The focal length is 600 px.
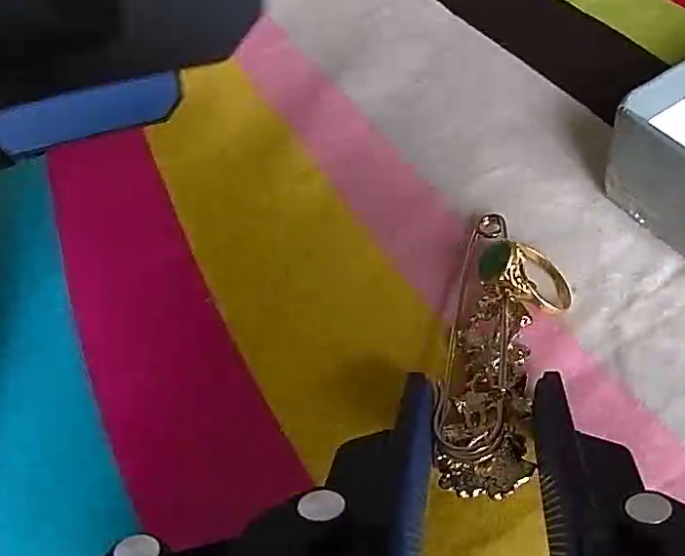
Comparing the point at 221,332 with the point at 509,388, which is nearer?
the point at 509,388

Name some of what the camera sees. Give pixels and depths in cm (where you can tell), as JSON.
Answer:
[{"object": "gold brooch", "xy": [492, 383], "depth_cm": 12.6}, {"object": "gold ring", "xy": [545, 281]}]

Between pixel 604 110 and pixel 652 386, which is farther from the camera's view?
pixel 604 110

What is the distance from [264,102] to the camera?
0.209 meters

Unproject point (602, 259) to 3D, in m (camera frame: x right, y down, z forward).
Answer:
(0.067, -0.004, 0.145)

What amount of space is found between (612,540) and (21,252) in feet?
0.647

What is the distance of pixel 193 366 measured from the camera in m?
0.152

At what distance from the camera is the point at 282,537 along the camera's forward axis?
0.076m

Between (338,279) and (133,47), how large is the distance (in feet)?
0.327

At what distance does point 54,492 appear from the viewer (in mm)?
138

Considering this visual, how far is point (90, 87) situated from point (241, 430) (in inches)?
3.65

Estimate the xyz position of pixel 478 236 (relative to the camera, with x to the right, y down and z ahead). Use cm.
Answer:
(3.5, -1.1, 15.3)

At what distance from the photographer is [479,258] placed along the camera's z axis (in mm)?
147

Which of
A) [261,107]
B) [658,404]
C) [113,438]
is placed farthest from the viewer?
[261,107]

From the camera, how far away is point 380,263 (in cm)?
15.8

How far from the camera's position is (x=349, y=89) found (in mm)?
205

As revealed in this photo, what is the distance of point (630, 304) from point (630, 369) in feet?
0.059

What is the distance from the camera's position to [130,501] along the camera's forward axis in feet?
0.436
